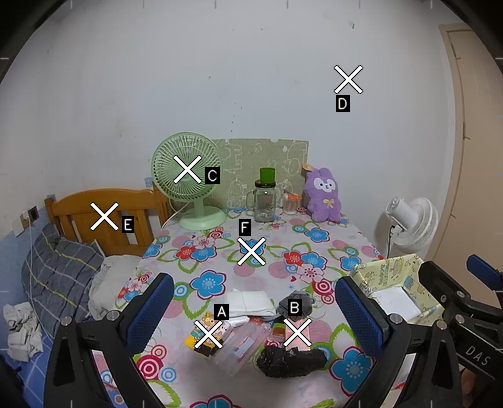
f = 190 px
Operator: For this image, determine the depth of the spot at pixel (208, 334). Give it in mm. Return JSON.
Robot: {"estimate_mm": 272}
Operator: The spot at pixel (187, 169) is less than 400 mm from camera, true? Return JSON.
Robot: {"estimate": false}
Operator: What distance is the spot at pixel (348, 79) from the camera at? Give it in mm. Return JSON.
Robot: {"estimate_mm": 589}
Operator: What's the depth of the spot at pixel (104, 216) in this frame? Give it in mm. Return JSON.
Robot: {"estimate_mm": 759}
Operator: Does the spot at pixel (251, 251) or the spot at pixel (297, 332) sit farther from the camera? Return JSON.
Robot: {"estimate": "spot at pixel (251, 251)"}
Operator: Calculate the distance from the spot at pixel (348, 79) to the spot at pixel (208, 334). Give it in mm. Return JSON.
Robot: {"estimate_mm": 971}
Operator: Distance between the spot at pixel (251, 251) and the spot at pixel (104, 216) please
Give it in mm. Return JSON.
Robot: {"estimate_mm": 781}
